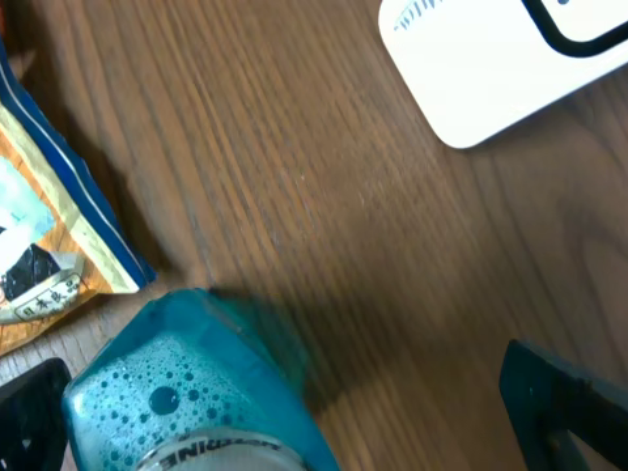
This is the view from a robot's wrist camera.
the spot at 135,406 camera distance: 0.078 meters
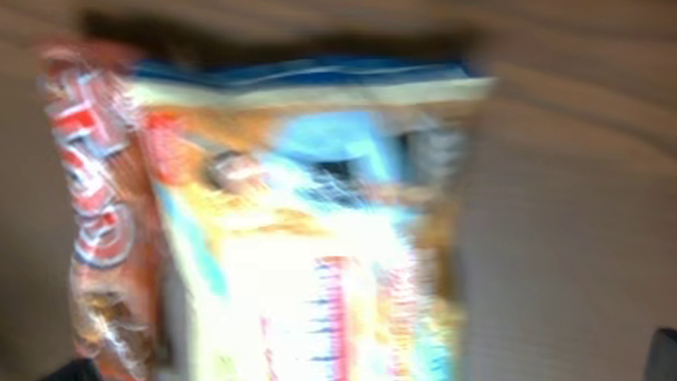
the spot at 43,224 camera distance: 0.277 meters
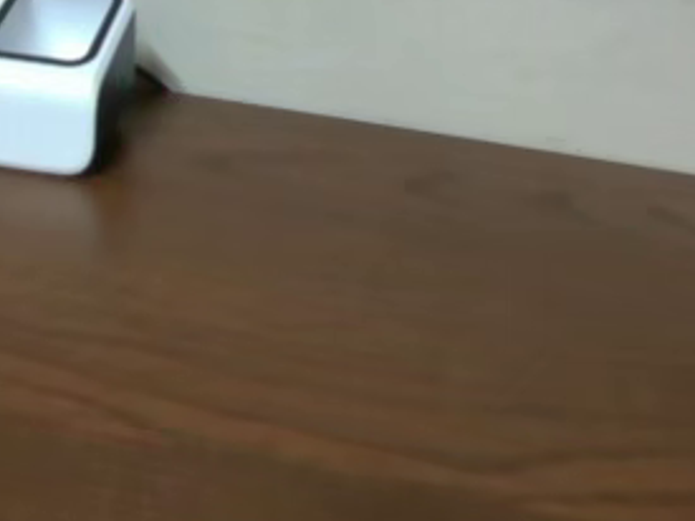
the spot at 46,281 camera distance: 0.399 meters
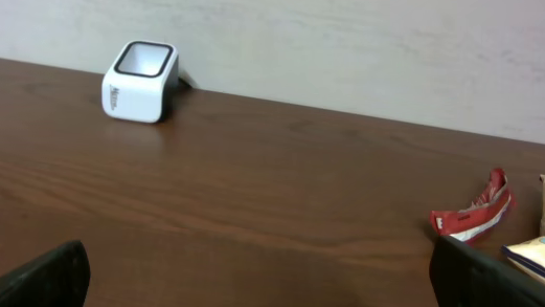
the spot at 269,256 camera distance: 0.311 meters
